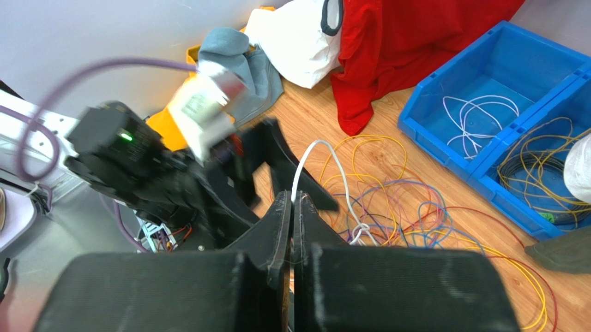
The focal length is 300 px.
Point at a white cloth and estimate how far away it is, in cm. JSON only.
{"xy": [577, 164], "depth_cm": 30.6}
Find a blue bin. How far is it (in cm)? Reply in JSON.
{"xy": [514, 66], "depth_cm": 53.3}
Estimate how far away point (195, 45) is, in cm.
69.5
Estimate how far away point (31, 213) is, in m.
0.646
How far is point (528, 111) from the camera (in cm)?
42.0
